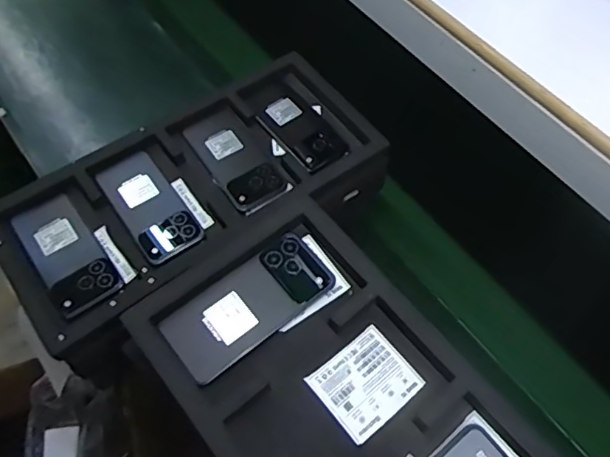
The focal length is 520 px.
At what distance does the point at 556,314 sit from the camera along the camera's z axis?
832mm

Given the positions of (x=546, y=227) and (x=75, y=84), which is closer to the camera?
(x=546, y=227)

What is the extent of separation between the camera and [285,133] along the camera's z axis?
733 millimetres

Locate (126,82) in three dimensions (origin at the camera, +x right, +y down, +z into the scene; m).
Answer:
(-0.348, -0.284, 1.017)

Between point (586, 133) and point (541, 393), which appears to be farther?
point (541, 393)

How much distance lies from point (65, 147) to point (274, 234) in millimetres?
580

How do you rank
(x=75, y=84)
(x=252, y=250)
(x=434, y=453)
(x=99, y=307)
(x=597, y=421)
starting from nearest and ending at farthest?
1. (x=434, y=453)
2. (x=252, y=250)
3. (x=99, y=307)
4. (x=597, y=421)
5. (x=75, y=84)

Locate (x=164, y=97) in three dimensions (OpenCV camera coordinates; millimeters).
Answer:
(-264, -247, 984)

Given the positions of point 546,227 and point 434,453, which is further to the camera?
point 546,227

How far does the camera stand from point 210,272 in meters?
0.501

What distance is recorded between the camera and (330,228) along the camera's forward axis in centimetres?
53.7

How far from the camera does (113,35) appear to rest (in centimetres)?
108.7

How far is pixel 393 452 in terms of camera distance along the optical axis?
443 mm

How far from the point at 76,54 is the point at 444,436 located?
1.010 m

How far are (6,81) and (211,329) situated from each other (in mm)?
783

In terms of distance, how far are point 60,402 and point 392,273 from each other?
64.8 cm

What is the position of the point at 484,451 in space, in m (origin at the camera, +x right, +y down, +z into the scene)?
(0.151, 0.188, 0.433)

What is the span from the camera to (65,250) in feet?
2.060

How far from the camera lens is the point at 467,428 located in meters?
0.444

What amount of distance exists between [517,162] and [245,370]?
0.587 metres

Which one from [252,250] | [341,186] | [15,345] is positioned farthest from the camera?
[15,345]

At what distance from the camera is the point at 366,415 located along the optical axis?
0.460 metres

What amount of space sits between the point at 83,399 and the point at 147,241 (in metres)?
0.520
